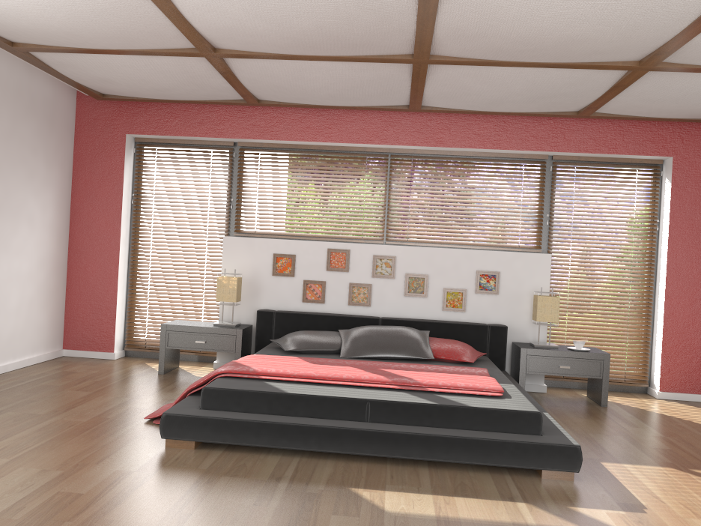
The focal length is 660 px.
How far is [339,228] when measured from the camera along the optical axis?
20.3 ft

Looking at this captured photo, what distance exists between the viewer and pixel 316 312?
5.78 m

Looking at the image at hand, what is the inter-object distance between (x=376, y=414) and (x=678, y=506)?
1.50 metres

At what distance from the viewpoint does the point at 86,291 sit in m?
6.17

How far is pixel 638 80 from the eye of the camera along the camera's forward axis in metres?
4.53

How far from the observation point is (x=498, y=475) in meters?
3.41

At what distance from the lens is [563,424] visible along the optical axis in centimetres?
463

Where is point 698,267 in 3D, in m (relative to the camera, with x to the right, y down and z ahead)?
(3.00, 0.04, 5.79)

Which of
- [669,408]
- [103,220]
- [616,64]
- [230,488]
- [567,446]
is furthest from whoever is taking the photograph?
[103,220]

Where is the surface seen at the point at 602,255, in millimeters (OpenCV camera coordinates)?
(2265, -64, 6013)

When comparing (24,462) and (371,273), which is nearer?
(24,462)

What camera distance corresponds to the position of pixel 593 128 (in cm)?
585

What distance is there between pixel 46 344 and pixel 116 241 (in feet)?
3.60

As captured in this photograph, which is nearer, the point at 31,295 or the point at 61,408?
the point at 61,408

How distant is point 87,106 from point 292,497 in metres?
4.65

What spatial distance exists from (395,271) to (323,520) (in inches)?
133

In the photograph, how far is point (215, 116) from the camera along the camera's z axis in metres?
6.08

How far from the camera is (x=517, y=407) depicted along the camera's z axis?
143 inches

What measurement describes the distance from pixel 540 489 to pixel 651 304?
3.36 metres

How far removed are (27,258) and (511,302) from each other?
13.5 ft

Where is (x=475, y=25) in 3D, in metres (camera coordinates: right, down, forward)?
(0.67, -1.27, 3.55)

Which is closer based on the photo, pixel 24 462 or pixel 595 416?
pixel 24 462

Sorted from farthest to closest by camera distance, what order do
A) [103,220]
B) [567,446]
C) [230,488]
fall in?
1. [103,220]
2. [567,446]
3. [230,488]
